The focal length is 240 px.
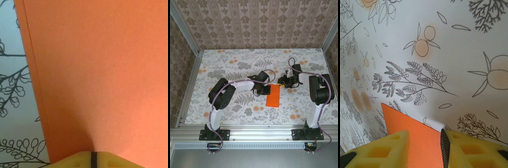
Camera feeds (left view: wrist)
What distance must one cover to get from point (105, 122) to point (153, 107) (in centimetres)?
2.5

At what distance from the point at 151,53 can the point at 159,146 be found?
46 millimetres

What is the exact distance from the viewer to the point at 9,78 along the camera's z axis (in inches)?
2.86

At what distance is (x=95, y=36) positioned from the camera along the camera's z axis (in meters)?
0.08

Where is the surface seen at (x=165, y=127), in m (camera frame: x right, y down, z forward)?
(0.039, 0.021, 0.114)

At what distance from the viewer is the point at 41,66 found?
77 millimetres

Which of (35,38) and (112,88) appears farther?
(112,88)

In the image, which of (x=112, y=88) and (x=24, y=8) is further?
(x=112, y=88)

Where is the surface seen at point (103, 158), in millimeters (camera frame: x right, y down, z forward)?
(7, 26, 85)

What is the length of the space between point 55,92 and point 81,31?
0.02 m

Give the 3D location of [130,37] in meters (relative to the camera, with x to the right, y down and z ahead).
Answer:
(0.018, -0.018, 0.091)

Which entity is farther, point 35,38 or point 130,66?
point 130,66

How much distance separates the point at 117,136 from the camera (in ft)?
0.34

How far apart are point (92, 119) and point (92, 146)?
1.1cm

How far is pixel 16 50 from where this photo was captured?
2.81 inches

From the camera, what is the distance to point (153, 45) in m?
0.10

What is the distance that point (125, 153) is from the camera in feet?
0.35

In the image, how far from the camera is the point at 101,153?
3.51 inches

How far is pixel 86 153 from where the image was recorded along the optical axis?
90 millimetres

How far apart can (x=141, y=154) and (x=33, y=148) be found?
5.3 cm

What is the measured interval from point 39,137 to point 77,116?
16 millimetres
